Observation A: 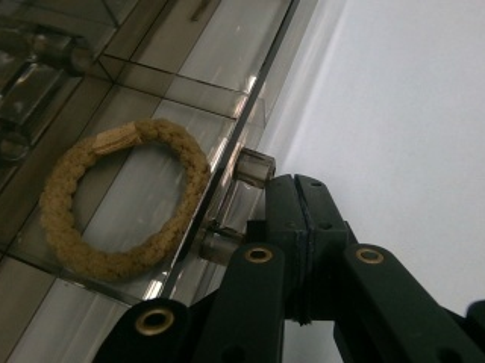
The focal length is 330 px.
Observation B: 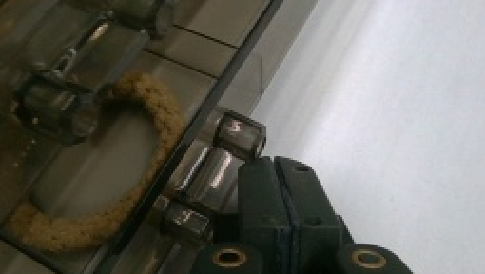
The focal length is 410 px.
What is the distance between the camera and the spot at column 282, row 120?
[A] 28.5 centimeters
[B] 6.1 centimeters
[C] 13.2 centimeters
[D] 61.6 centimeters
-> [C] 13.2 centimeters
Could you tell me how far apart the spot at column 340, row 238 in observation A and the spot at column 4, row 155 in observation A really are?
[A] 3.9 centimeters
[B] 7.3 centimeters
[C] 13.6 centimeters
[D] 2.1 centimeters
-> [B] 7.3 centimeters
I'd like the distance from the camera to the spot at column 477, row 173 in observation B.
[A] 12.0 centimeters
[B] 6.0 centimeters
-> [A] 12.0 centimeters
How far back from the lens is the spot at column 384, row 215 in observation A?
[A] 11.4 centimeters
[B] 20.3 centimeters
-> [A] 11.4 centimeters
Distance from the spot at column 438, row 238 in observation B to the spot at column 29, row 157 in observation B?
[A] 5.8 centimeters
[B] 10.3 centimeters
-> [B] 10.3 centimeters
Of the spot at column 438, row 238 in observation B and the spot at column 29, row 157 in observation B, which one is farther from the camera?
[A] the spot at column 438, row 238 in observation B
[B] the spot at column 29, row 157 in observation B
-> [A] the spot at column 438, row 238 in observation B
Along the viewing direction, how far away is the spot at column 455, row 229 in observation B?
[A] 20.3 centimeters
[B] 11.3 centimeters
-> [B] 11.3 centimeters
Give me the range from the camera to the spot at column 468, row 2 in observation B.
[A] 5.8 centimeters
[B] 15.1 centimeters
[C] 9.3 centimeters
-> [B] 15.1 centimeters
